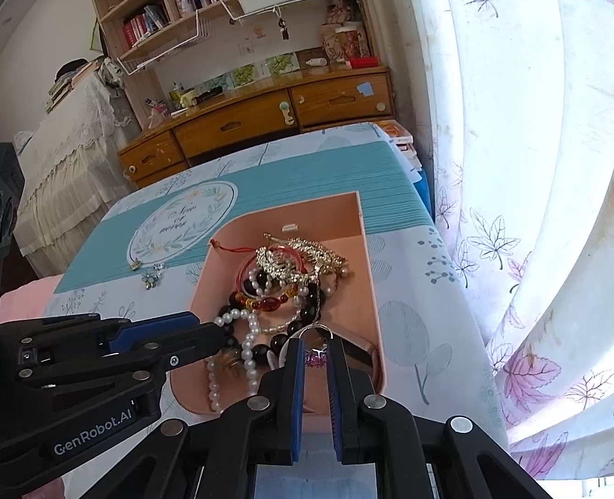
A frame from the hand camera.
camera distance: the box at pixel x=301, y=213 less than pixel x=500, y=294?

yes

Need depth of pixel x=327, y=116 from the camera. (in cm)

91.5 cm

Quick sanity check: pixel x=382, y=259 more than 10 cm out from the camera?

yes

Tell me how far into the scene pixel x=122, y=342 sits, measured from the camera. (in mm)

120 mm

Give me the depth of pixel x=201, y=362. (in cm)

17.8 cm

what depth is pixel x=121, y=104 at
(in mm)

1082 mm

